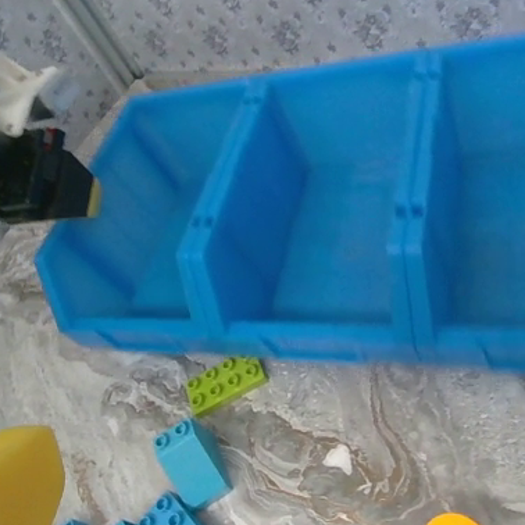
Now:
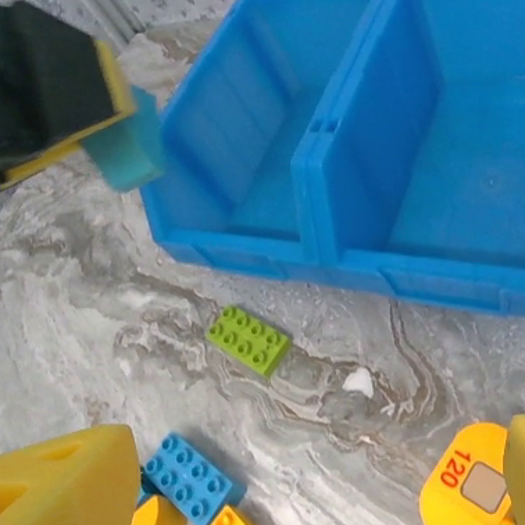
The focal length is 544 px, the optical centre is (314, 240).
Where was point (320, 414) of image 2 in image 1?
[300, 488]
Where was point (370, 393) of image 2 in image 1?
[348, 471]
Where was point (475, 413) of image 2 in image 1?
[445, 497]
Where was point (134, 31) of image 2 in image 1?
[133, 76]
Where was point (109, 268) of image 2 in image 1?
hidden
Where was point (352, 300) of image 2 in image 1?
[335, 376]
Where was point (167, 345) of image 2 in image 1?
[155, 406]
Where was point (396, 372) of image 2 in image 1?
[374, 452]
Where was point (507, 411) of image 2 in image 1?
[474, 498]
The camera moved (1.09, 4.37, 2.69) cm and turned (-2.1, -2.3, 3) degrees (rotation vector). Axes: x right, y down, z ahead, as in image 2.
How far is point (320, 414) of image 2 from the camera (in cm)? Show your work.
Match in image 1: (300, 488)
Lens distortion: small
With the camera's turn undone = (300, 488) rotated by (2.1, 2.3, -3) degrees = (334, 464)
Shift in y = 464 - 414 = 50 px
Pixels from centre = 464 - 240 = 224 px
Depth = (focal length * move down - pixels from centre * move ahead) / shift = (544 * 4.37 - 224 * 2.69) / 50 = (2377.28 - 602.56) / 50 = 1774.72 / 50 = 35.5 cm
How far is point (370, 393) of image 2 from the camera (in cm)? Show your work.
Match in image 1: (348, 471)
Lens distortion: small
With the camera's turn undone = (348, 471) rotated by (2.1, 2.3, -3) degrees = (381, 446)
Shift in y = 446 - 393 = 53 px
Pixels from centre = 446 - 240 = 206 px
Depth = (focal length * move down - pixels from centre * move ahead) / shift = (544 * 4.37 - 206 * 2.69) / 53 = (2377.28 - 554.14) / 53 = 1823.14 / 53 = 34.4 cm
